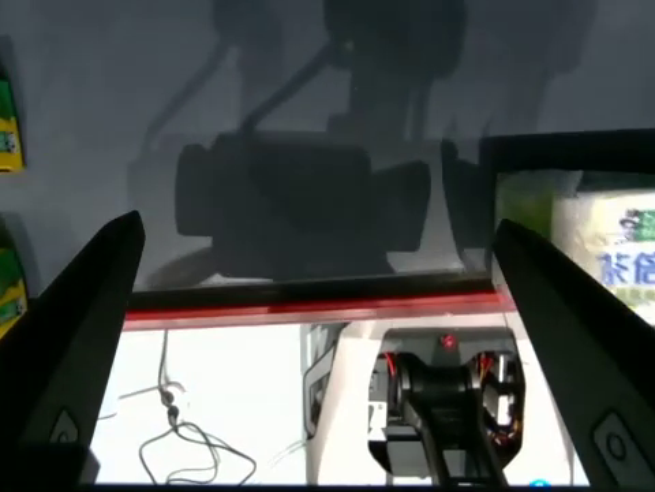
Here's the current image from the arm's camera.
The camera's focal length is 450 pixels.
What's the depth of the point at (397, 140) in this frame (inches)? 7.0 inches
If you measured straight from the point at (397, 140) to the point at (227, 21) with a ruler, what would you get (inches)? 3.1 inches
From this vantage point, how far off is the point at (359, 28) (inches)? 6.6 inches
